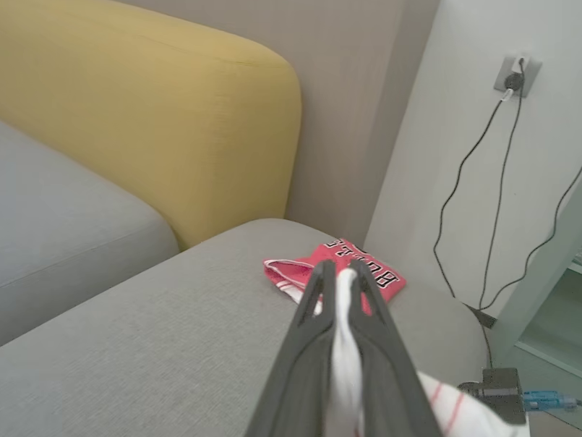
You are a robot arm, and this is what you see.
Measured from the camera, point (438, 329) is 55.6 cm away.
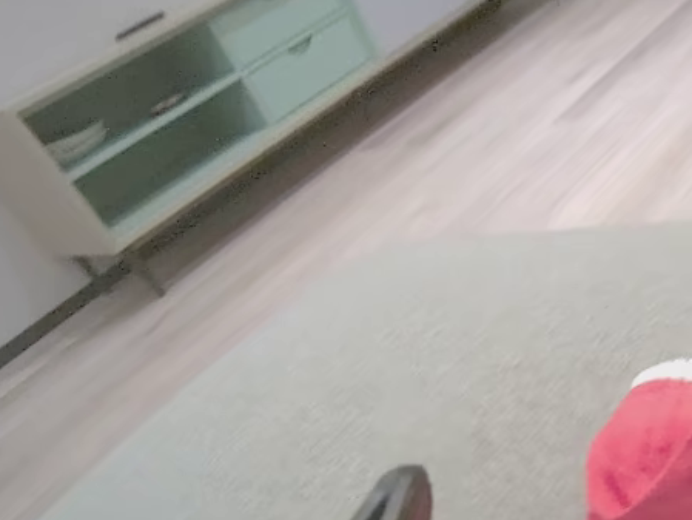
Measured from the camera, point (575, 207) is 141.0 cm away.
